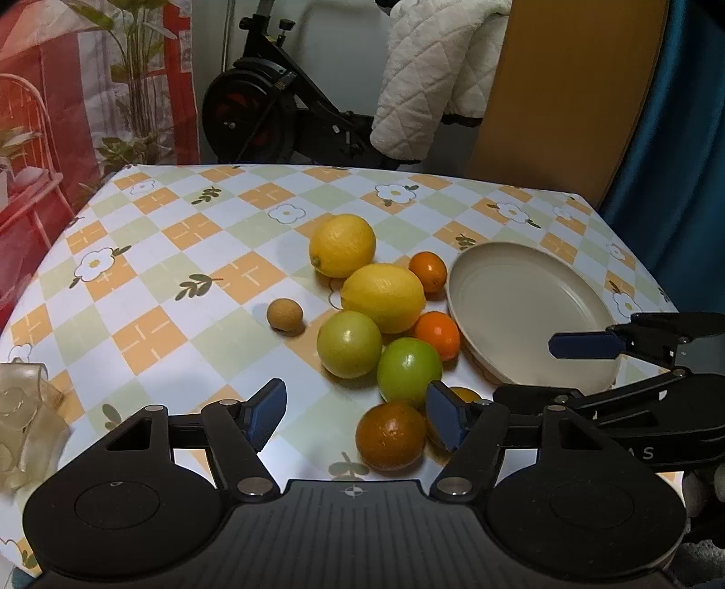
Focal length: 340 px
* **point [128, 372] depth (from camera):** 22.5 cm
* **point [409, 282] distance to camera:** 25.9 cm
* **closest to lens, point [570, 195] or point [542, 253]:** point [542, 253]
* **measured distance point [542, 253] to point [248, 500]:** 38.6 cm
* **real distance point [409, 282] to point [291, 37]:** 138.8 cm
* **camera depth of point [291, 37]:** 105.9 cm
